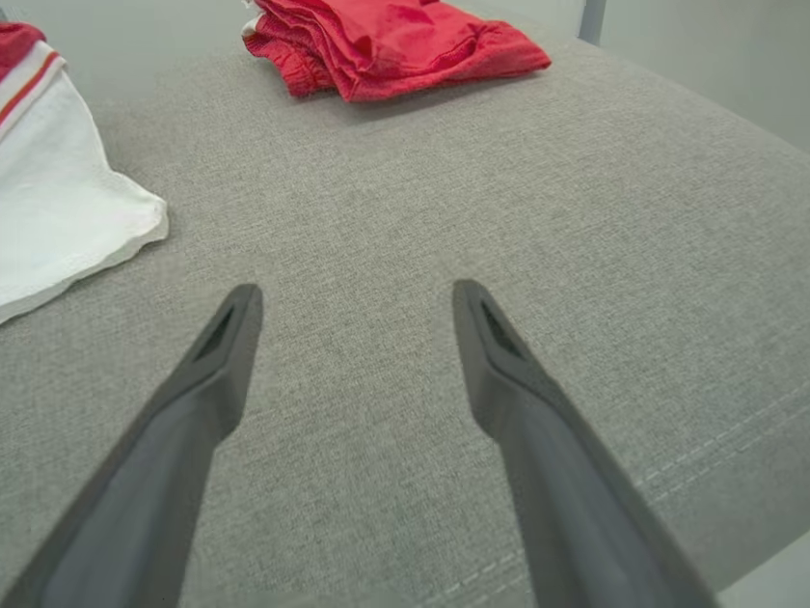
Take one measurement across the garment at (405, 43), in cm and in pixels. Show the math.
Physical size ≈ 21.1 cm
Opposite edges: (243, 32), (544, 53)
Size in the image = sqrt((544 - 243)^2 + (53 - 32)^2) = 302 px
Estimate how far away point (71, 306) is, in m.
0.212
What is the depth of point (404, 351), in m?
0.187
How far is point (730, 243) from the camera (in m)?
0.210
